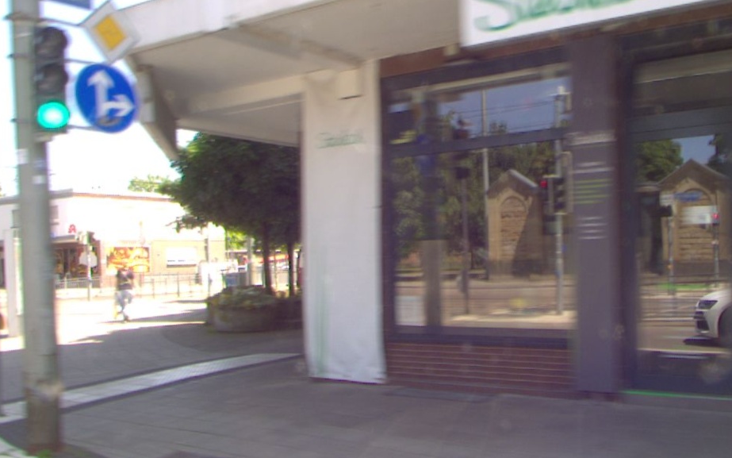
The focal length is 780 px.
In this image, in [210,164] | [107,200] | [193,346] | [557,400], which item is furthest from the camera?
[107,200]

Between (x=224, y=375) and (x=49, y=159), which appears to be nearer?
(x=49, y=159)

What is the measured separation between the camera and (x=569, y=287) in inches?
282

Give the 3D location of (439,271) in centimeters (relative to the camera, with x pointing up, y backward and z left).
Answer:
(-42, -801, -77)

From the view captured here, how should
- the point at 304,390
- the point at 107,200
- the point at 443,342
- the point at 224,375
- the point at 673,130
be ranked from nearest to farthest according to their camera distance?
1. the point at 673,130
2. the point at 443,342
3. the point at 304,390
4. the point at 224,375
5. the point at 107,200

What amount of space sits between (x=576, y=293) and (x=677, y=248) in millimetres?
7589

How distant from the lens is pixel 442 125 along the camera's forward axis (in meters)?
9.22

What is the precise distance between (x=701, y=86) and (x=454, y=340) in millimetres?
3880

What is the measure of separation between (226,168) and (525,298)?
9.47 metres

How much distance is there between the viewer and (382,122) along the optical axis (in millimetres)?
8223

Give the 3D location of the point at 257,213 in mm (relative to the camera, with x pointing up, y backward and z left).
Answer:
(299, -16271, 2188)

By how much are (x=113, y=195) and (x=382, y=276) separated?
56.3 meters

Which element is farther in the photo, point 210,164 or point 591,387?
point 210,164

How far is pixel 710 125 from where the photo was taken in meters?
6.18

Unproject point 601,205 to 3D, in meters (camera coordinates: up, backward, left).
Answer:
(0.20, -6.56, -2.03)

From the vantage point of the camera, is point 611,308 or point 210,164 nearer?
point 611,308

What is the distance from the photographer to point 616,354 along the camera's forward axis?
6.45 metres

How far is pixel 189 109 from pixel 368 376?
4.65 m

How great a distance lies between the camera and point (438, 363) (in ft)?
25.4

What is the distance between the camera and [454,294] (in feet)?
26.7

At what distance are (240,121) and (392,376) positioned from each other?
13.8 ft

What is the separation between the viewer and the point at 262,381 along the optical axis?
9133mm

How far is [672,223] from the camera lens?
44.8ft
